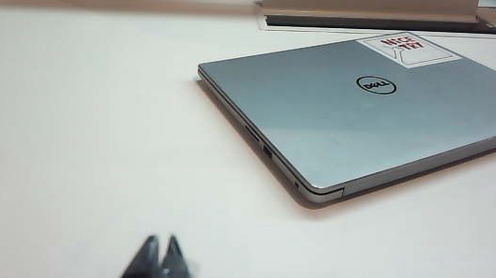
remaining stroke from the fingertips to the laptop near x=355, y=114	28.2 centimeters
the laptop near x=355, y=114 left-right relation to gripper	right
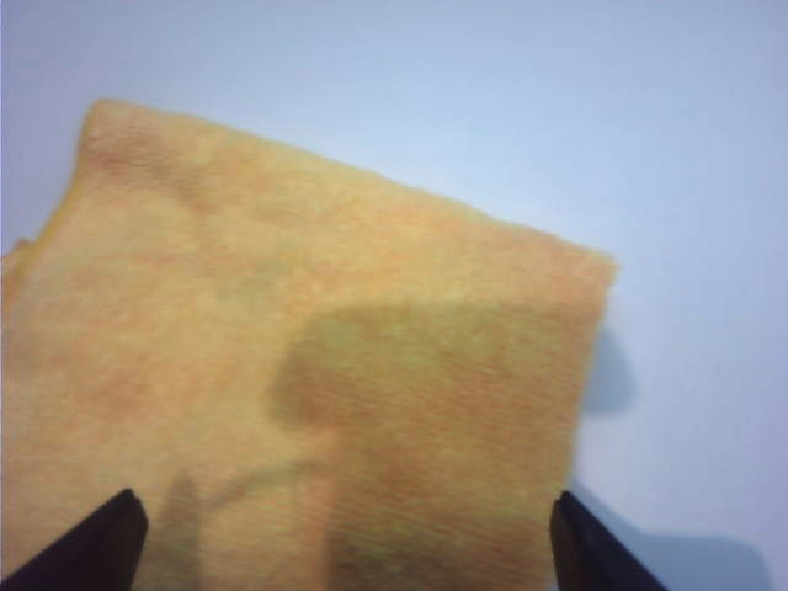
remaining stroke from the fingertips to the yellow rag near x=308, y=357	4.0 centimeters
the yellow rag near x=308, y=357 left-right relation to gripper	left
